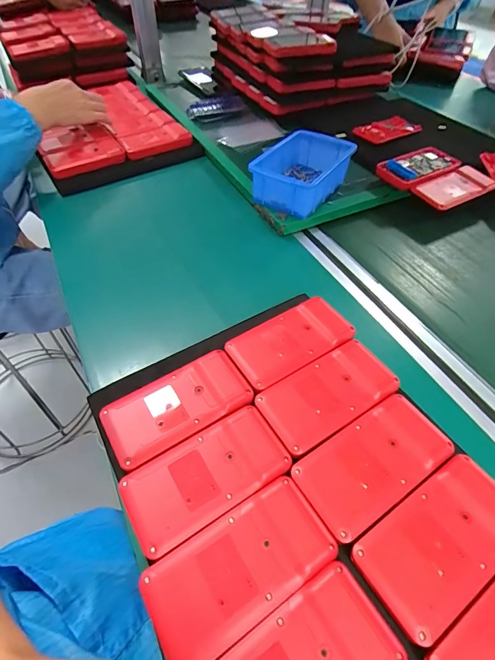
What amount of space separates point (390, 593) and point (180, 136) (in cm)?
68.3

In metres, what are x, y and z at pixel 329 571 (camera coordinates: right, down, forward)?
(0.053, 0.154, 0.234)

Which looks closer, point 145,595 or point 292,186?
point 145,595

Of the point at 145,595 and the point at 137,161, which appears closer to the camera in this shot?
the point at 145,595

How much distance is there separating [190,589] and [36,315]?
606 millimetres

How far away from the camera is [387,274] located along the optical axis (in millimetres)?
461

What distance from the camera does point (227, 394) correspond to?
1.039 ft

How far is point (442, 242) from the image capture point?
0.505 m

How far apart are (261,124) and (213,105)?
0.103 m

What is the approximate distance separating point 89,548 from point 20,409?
1105mm

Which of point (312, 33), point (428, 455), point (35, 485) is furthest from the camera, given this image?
point (35, 485)

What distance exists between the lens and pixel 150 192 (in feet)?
2.010

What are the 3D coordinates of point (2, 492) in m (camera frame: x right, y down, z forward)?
(-0.685, 0.453, 1.021)

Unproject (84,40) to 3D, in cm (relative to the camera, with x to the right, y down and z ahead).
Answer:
(-40.0, -70.9, 89.7)

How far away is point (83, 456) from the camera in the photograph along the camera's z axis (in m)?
1.087

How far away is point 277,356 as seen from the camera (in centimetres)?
34.2

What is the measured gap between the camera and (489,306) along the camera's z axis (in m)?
0.454

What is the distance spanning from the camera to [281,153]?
54.5 cm

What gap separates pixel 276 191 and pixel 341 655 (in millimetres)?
464

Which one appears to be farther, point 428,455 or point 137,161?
point 137,161

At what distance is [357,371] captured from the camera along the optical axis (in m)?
0.330

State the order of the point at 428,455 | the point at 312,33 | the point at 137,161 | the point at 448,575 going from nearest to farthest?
the point at 448,575
the point at 428,455
the point at 137,161
the point at 312,33

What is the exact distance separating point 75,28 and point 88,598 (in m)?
1.119
